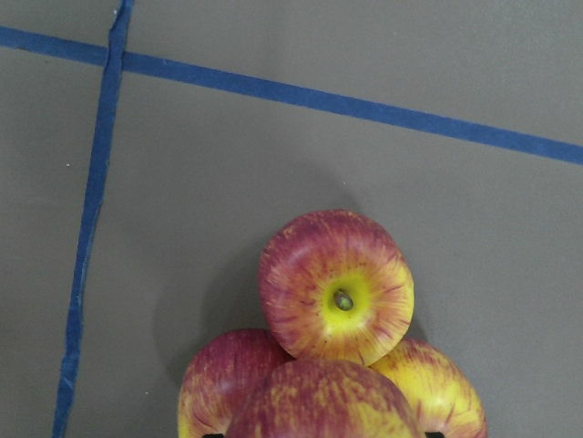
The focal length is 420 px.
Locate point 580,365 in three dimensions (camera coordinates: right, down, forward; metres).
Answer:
(0.164, 0.082, 0.239)

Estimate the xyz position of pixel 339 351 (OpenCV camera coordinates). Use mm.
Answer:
(19, 53, 170)

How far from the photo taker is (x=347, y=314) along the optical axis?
172 mm

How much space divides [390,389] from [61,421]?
7.66 inches

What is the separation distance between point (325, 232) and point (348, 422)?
0.241ft

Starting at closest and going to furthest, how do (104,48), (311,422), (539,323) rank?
(311,422), (104,48), (539,323)

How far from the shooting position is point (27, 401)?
0.230m

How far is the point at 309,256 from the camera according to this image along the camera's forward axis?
16.8 centimetres

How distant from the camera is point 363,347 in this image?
0.171 meters

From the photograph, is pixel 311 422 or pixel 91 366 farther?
pixel 91 366

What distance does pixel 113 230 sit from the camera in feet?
0.727

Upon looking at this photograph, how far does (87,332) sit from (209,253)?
0.079 meters

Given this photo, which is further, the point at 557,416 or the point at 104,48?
the point at 557,416

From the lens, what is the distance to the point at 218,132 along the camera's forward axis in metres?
0.218

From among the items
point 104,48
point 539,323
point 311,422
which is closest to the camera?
point 311,422

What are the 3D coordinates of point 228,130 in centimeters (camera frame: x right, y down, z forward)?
(-3.3, -4.7, 21.8)

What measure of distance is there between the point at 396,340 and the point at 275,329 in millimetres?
50

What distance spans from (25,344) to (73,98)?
0.438 feet

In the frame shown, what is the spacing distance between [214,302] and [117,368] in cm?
6.5

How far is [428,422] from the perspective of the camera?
17.8cm

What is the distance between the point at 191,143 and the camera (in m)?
0.218

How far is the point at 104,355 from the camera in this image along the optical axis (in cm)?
22.9
